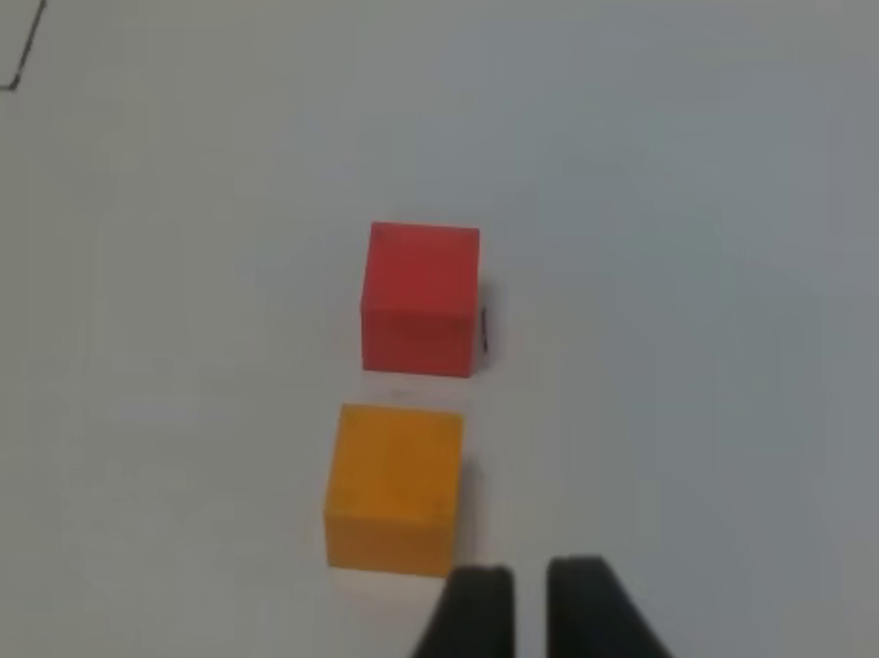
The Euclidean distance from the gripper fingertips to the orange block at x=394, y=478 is 9.6 in.
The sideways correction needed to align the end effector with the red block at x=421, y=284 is 0.6 in left.
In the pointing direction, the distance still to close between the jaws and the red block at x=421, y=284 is 11.1 in.
